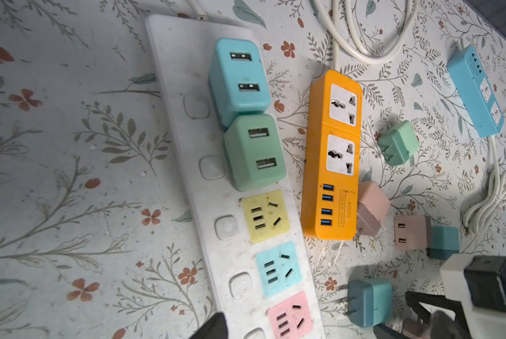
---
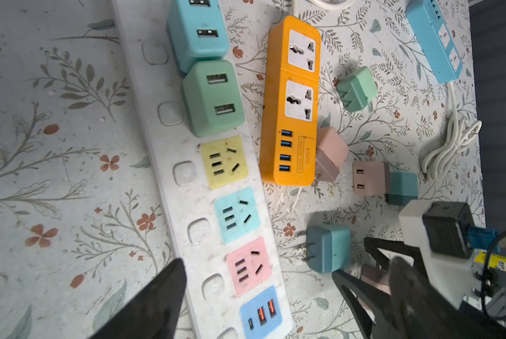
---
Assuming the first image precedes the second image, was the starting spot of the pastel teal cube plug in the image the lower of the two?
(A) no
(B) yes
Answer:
B
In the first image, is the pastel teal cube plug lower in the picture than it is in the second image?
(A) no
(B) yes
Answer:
B
